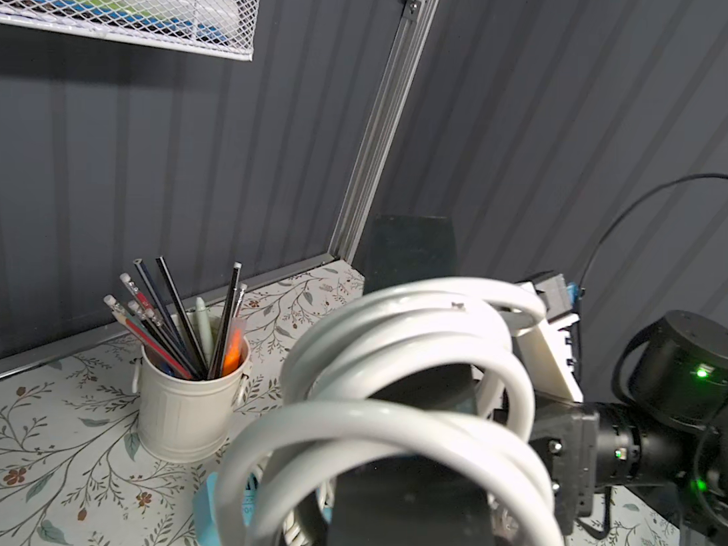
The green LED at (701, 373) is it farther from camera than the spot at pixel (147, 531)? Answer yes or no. no
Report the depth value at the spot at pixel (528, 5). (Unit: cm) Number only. 62.7
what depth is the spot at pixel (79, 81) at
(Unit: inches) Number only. 17.6
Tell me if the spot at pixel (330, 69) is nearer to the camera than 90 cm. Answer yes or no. yes
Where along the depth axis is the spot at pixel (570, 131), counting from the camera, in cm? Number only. 62.4
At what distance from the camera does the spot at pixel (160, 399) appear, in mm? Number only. 427
